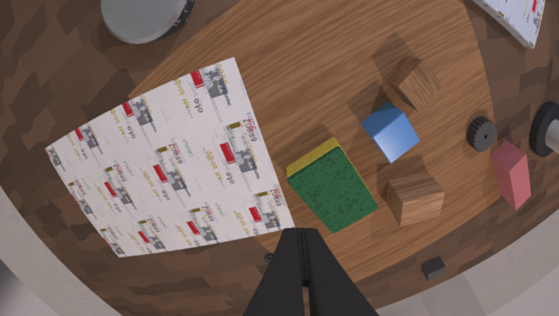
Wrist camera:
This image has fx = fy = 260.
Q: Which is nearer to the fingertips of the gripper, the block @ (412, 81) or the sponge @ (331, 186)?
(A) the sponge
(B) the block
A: A
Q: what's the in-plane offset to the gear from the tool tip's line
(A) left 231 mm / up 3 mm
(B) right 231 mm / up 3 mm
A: B
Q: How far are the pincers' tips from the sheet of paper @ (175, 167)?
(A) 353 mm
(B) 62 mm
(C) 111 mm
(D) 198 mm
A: D
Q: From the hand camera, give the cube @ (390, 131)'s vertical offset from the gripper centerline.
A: up 10 mm
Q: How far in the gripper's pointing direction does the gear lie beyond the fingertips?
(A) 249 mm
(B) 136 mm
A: B
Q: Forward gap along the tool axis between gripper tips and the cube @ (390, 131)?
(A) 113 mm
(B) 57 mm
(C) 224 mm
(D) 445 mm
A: A
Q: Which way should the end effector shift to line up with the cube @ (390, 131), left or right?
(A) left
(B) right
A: B
